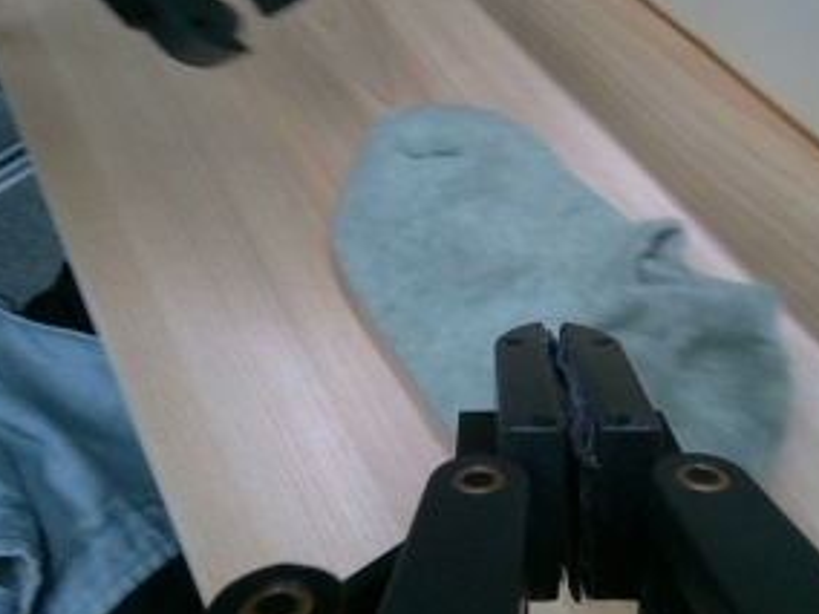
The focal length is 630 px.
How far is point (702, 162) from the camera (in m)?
0.192
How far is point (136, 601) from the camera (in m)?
0.208
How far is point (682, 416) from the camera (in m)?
0.160
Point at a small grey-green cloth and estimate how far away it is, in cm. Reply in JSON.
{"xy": [483, 246], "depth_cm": 17.9}
